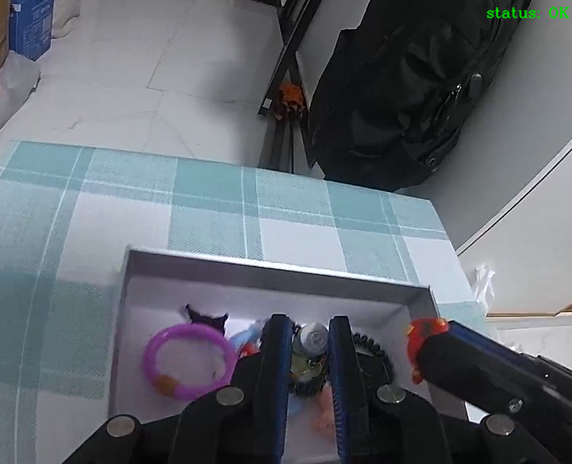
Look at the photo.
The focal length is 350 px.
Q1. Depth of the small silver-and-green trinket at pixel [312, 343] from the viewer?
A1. around 116 mm

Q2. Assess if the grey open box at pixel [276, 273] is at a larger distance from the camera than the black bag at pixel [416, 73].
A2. no

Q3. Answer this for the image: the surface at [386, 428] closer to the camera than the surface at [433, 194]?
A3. yes

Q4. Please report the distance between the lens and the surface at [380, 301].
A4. around 219 mm

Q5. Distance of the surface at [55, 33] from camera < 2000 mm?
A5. yes

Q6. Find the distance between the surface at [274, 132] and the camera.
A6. around 1058 mm

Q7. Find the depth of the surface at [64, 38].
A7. around 1046 mm

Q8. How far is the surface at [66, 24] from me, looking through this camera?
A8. around 1065 mm

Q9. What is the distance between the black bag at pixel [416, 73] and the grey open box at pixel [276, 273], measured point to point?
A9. around 352 mm

